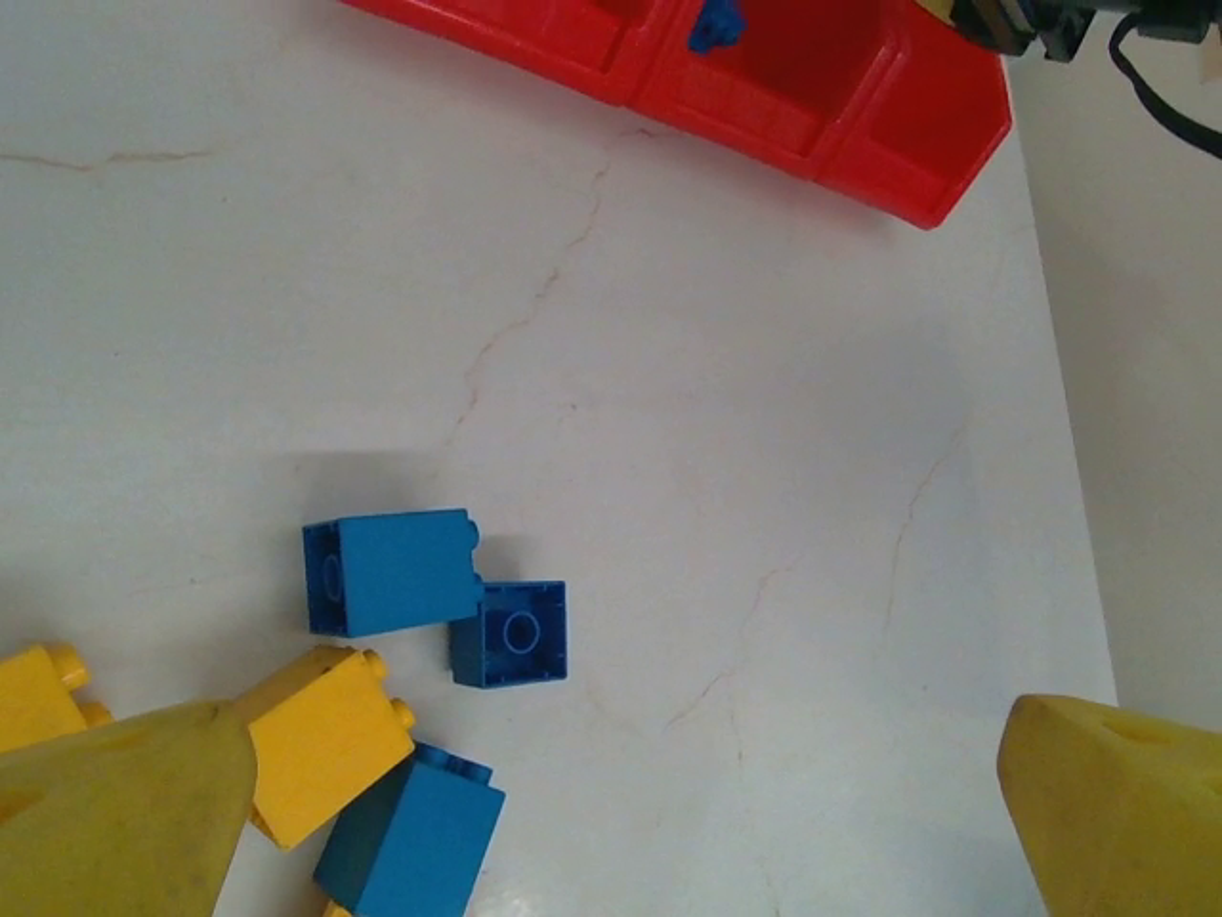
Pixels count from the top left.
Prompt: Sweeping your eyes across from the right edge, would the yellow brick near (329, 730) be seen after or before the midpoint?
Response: after

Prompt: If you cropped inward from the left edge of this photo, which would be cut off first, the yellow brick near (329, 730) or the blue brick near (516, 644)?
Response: the yellow brick

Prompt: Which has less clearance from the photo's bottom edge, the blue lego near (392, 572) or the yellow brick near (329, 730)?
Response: the yellow brick

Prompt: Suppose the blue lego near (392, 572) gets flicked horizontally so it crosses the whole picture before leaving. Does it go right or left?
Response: right

